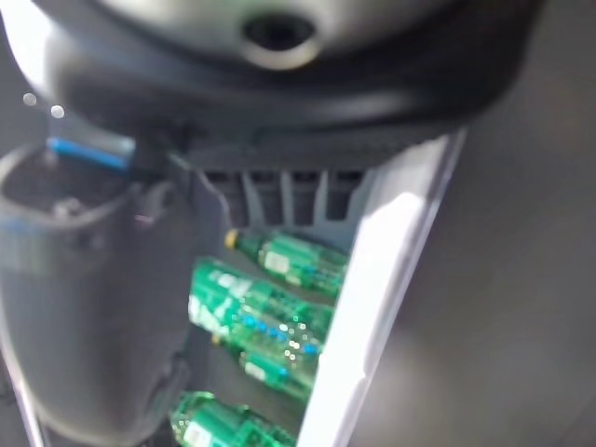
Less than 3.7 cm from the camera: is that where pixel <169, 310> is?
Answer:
No
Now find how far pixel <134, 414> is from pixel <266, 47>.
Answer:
They're about 103 mm apart.
